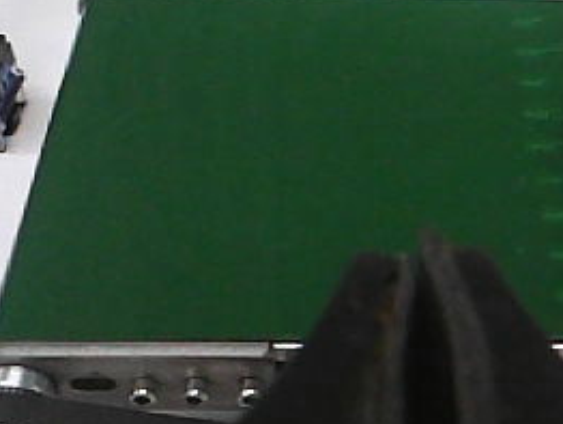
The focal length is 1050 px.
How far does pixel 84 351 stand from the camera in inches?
11.67

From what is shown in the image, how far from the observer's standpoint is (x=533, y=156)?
0.337m

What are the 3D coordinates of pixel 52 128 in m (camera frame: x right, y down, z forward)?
(-0.074, -0.028, 0.354)

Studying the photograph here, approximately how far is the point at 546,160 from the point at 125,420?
150 mm

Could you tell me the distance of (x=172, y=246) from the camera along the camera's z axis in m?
0.320

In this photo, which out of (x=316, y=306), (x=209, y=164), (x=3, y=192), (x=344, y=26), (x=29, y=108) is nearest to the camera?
(x=316, y=306)

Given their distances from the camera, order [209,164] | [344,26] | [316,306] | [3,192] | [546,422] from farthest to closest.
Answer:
[3,192], [344,26], [209,164], [316,306], [546,422]

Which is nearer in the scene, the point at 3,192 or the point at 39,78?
the point at 3,192

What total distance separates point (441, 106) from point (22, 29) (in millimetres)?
218

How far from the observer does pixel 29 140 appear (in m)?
0.441

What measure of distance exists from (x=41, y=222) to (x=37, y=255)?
0.012 meters

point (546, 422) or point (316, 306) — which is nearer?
point (546, 422)

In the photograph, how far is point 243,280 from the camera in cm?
31.1

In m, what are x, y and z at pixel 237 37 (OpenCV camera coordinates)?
(-0.016, -0.062, 0.376)

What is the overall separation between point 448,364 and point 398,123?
0.256 metres

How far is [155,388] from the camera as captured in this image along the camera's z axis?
30.2cm

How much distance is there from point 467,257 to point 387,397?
3.0cm

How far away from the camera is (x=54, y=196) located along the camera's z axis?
33.4 centimetres

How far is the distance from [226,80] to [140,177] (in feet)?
0.162

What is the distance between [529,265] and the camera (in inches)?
12.19

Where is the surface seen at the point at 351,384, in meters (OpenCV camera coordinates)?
(0.006, 0.014, 0.089)

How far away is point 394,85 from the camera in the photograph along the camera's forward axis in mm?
360
